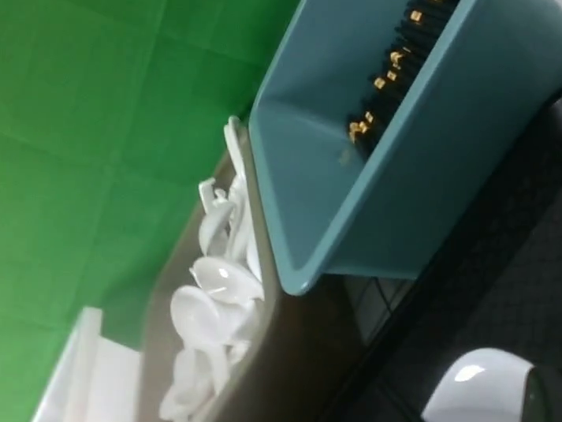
Give me the depth of the surface at 482,143.
Answer: 0.383 m
What is the distance between the camera and the surface at 281,279?
Answer: 0.423 m
Depth check: which is nearer the camera, the surface at 409,233 or the surface at 104,16?
Answer: the surface at 409,233
Need depth of the surface at 295,146 from the camera.
Answer: 0.599 m
Distance from camera to the surface at 318,364: does it exceed 0.3 m? (Y/N)
Answer: Y
What's the camera depth reading for the surface at 46,149?
Answer: 0.697 m
Judging from the image, how far is the surface at 104,16 from the surface at 318,364?
Answer: 0.368 m
